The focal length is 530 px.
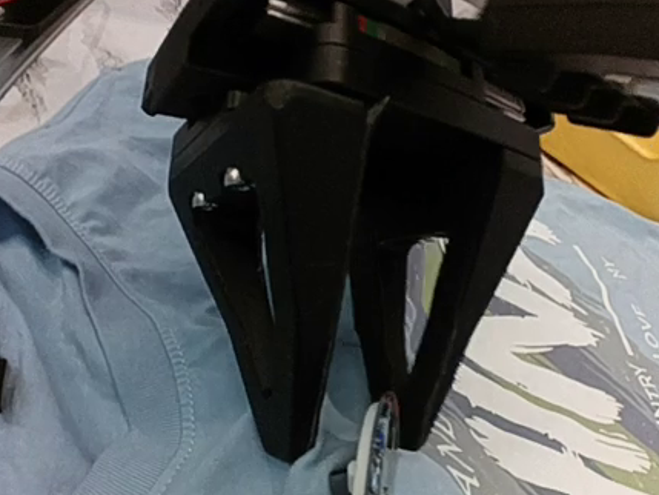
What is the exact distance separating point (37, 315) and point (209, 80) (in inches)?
3.92

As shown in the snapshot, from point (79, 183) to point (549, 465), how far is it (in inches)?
8.60

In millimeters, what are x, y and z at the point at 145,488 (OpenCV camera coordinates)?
(-50, 63, 126)

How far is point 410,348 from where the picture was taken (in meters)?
0.171

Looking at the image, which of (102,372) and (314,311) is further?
(102,372)

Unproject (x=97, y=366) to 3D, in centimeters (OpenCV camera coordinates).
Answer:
(-7.1, 3.5, 14.8)

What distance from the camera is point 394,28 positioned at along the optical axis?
0.340ft

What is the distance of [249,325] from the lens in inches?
4.85

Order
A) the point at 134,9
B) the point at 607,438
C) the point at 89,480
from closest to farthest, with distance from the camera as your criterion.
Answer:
the point at 89,480 → the point at 607,438 → the point at 134,9

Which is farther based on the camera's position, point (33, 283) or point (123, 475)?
point (33, 283)

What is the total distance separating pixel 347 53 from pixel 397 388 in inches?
3.43

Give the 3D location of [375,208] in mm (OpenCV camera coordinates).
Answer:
(13, -11, 146)

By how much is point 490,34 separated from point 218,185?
7.0 centimetres

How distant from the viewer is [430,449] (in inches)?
6.86

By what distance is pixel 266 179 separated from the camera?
0.097m

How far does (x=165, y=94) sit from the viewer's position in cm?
11.5

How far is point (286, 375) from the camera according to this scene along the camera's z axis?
108 millimetres

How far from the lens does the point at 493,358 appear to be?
0.223 meters

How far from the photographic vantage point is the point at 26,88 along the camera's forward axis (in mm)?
264

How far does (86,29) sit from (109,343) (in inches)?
11.49

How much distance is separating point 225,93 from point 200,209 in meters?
0.032

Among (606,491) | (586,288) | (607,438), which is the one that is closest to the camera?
(606,491)
